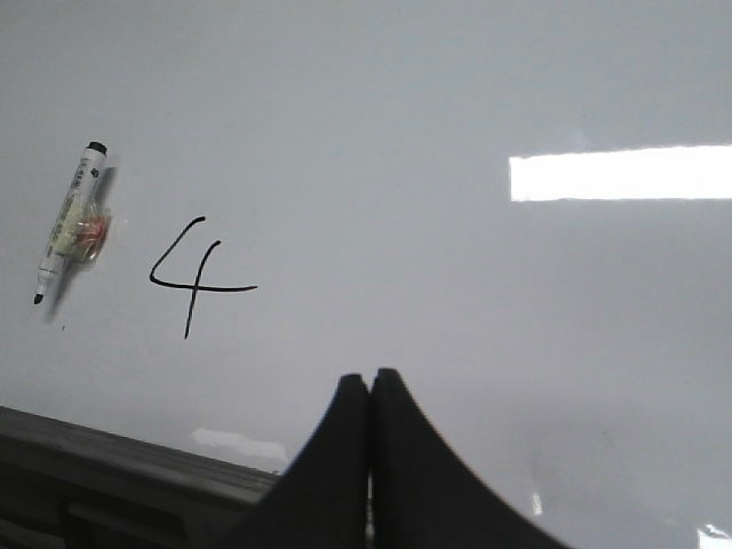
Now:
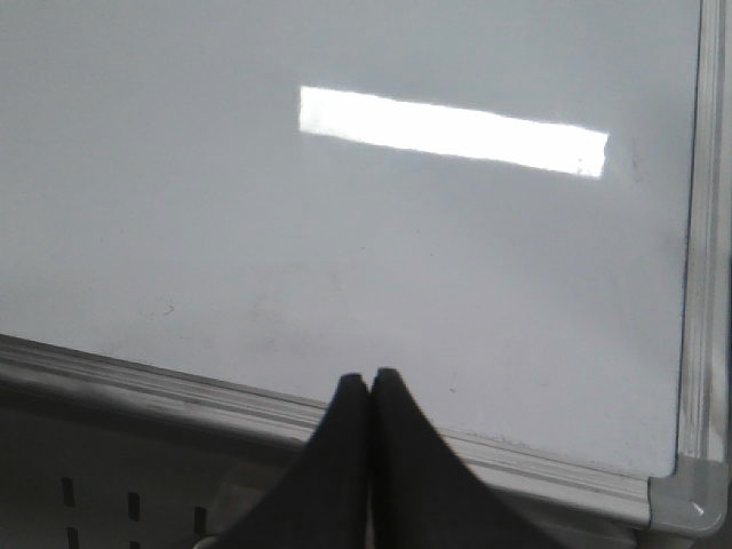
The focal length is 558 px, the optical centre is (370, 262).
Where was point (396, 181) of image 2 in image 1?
[654, 330]
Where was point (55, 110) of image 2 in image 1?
[346, 298]
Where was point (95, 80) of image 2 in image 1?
[371, 270]
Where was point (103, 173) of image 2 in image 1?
[387, 347]
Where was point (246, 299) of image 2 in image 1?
[523, 456]
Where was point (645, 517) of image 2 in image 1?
out of view
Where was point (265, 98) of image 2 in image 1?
[511, 265]
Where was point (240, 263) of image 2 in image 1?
[512, 421]
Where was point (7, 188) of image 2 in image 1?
[320, 366]
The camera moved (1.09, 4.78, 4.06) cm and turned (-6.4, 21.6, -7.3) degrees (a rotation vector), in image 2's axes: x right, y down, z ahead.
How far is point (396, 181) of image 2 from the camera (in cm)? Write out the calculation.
Match in image 1: (654, 330)
Lens distortion: small
Corrected for the turn = (654, 330) rotated by (6.4, -21.6, 7.3) degrees = (416, 282)
Parallax in y = 282 - 181 = 101 px
Pixels from centre = 282 - 262 = 20 px
Depth = (focal length * move down - pixels from centre * move ahead) / parallax = (558 * 4.78 - 20 * 4.06) / 101 = (2667.24 - 81.2) / 101 = 2586.04 / 101 = 25.6 cm
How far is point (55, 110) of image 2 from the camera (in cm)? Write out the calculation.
Match in image 1: (346, 298)
Lens distortion: small
Corrected for the turn = (346, 298) rotated by (6.4, -21.6, 7.3) degrees = (121, 217)
Parallax in y = 217 - 110 = 107 px
Pixels from centre = 217 - 262 = -45 px
Depth = (focal length * move down - pixels from centre * move ahead) / parallax = (558 * 4.78 - (-45) * 4.06) / 107 = (2667.24 - (-182.7)) / 107 = 2849.94 / 107 = 26.6 cm
